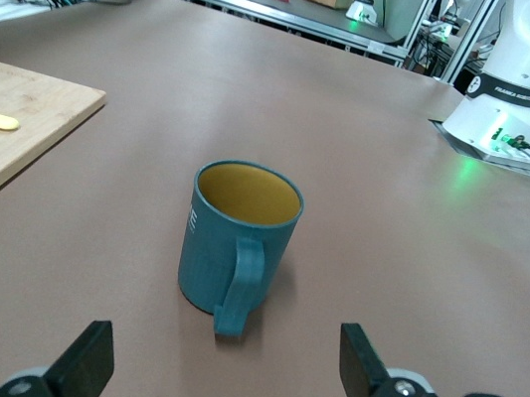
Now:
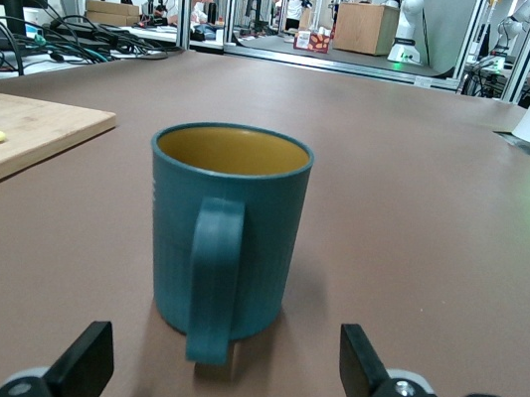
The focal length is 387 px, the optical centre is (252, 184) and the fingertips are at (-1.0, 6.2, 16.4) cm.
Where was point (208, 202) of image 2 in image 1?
[240, 241]
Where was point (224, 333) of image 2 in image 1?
[243, 318]
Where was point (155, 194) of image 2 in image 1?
[195, 224]
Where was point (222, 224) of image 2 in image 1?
[252, 259]
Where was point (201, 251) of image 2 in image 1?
[240, 277]
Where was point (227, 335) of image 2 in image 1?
[244, 319]
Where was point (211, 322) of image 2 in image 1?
[236, 312]
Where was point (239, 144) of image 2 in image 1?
[253, 184]
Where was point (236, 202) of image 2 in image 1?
[257, 241]
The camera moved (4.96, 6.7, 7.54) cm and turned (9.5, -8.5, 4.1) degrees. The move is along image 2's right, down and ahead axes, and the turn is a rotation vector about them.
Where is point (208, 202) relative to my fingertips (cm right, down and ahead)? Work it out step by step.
In image 1: (240, 241)
Lens distortion: small
Corrected for the turn = (240, 241) rotated by (-9.5, 8.5, -4.1) degrees = (305, 308)
Parallax in y = 308 - 202 = 106 px
Pixels from centre = 308 - 184 = 124 px
Depth = (focal length × move down - pixels from centre × move ahead) / parallax = (387 × 6.7 - 124 × 7.54) / 106 = (2592.9 - 934.96) / 106 = 1657.94 / 106 = 15.6 cm
Right of the camera = (x - centre x) × depth / focal length = (208 - 252) × 15.6 / 387 = -1.8 cm
Down from the camera = (y - centre y) × depth / focal length = (202 - 184) × 15.6 / 387 = 0.7 cm
From the fingertips = (right, down, depth) - fingertips = (-1.8, 0.7, 15.6) - (-1.0, 6.2, 16.4) = (-0.8, -5.5, -0.8) cm
Would closing now pinch that exact spot? no
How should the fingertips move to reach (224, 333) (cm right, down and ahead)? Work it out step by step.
In image 1: (243, 318)
Lens distortion: small
Corrected for the turn = (243, 318) rotated by (-9.5, 8.5, -4.1) degrees = (315, 395)
Parallax in x = 315 - 224 = 91 px
Pixels from centre = 315 - 252 = 63 px
Depth = (focal length × move right - pixels from centre × move ahead) / parallax = (387 × 4.96 - 63 × 7.54) / 91 = (1919.52 - 475.02) / 91 = 1444.5 / 91 = 15.9 cm
Right of the camera = (x - centre x) × depth / focal length = (224 - 252) × 15.9 / 387 = -1.2 cm
Down from the camera = (y - centre y) × depth / focal length = (333 - 184) × 15.9 / 387 = 6.1 cm
From the fingertips = (right, down, depth) - fingertips = (-1.2, 6.1, 15.9) - (-1.0, 6.2, 16.4) = (-0.2, -0.1, -0.5) cm
Would closing now pinch that exact spot? yes
